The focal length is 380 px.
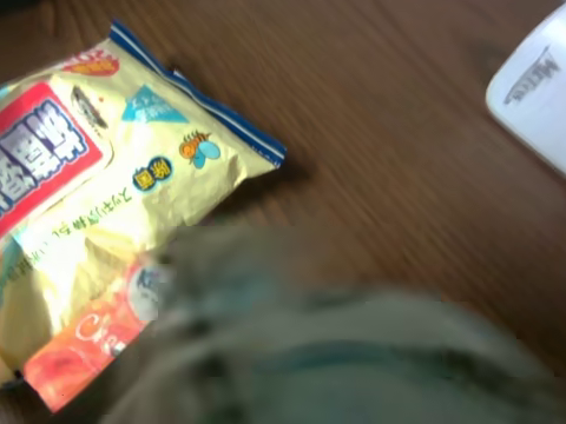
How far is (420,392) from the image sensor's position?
6.91 inches

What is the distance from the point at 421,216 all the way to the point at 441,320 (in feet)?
0.193

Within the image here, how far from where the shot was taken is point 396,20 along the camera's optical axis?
11.86 inches

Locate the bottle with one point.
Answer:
(348,352)

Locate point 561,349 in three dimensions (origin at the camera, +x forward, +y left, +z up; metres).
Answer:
(0.199, -0.136, -0.067)

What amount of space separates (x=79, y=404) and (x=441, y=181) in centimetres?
22.6

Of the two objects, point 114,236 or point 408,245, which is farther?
point 408,245

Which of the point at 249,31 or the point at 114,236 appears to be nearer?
the point at 114,236

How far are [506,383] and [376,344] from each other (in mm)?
63

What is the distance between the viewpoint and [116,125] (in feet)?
0.552

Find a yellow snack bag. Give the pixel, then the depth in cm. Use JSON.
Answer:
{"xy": [52, 201], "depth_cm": 16.8}

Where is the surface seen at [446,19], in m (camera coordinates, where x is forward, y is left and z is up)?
(0.306, -0.126, 0.149)

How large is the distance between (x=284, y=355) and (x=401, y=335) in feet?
0.188

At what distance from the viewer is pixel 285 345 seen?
179mm

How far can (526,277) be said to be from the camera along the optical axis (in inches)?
8.44

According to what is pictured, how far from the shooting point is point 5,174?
0.523ft

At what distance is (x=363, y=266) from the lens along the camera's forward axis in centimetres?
21.0

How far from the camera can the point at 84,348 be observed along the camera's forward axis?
0.510ft

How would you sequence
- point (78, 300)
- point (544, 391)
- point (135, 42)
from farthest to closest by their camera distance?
point (135, 42), point (544, 391), point (78, 300)
